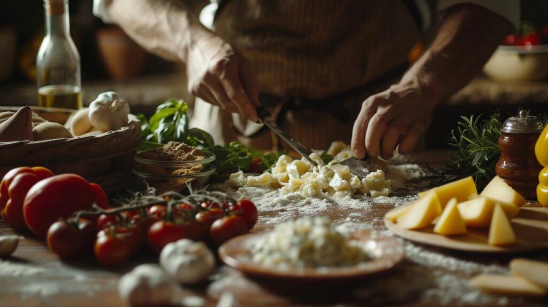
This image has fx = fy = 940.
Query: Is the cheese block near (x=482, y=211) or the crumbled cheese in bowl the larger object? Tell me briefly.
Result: my pick is the crumbled cheese in bowl
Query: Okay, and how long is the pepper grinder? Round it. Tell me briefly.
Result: It measures roughly 10cm.
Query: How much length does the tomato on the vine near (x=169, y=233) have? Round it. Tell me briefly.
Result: Looks like 6cm.
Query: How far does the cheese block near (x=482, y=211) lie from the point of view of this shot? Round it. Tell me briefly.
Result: Estimated at 93cm.
